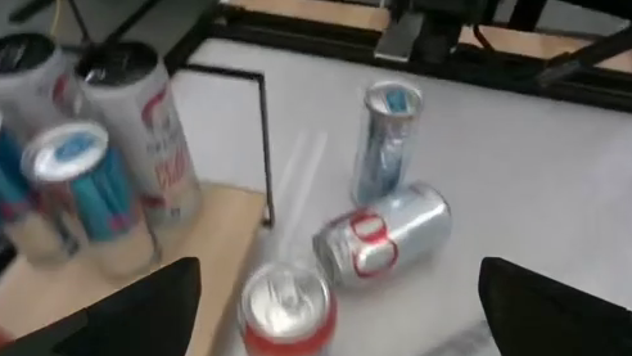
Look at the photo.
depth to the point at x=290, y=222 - 44 centimetres.
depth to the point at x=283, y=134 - 54 centimetres.
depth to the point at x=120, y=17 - 246 centimetres.
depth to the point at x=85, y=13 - 246 centimetres.
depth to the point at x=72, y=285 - 34 centimetres.
